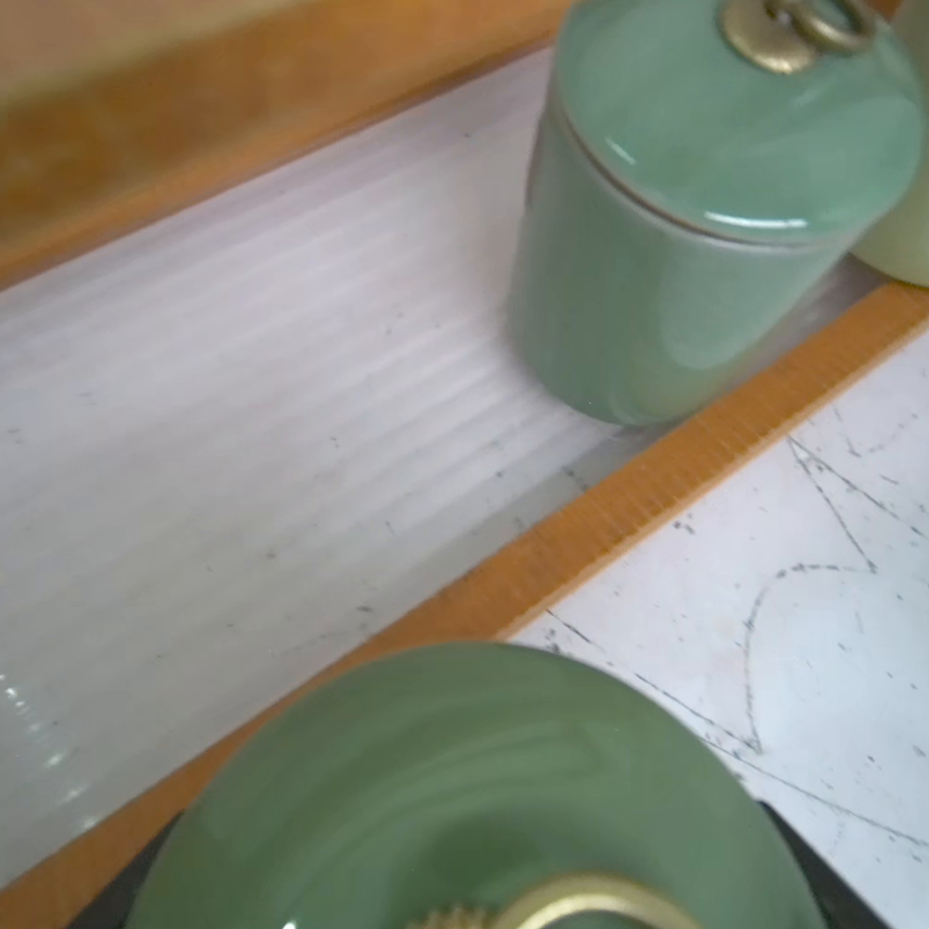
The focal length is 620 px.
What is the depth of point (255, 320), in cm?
20.9
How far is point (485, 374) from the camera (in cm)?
21.1
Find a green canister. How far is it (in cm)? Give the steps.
Location: (732, 131)
Edge pixels: (554, 55), (807, 286)
Size in the image = √((807 − 554)² + (286 − 55)²) = 343 px
True size ≈ 7.1 cm
Distance from the camera = focal length × true size ÷ size in the image = 620 × 7.1 ÷ 343 = 12.8 cm
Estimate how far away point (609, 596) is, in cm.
19.8
